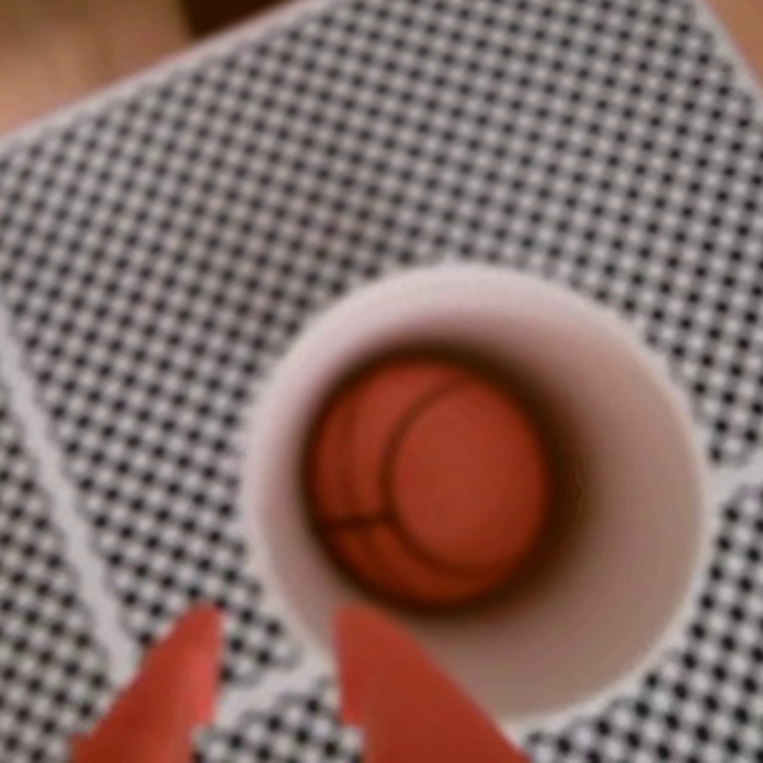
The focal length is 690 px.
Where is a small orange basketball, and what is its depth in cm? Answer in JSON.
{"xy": [427, 479], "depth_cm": 16.8}
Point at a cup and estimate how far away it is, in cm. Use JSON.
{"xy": [604, 598], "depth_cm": 14.7}
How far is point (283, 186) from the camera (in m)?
0.247
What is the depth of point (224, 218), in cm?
24.8
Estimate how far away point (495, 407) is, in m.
0.172
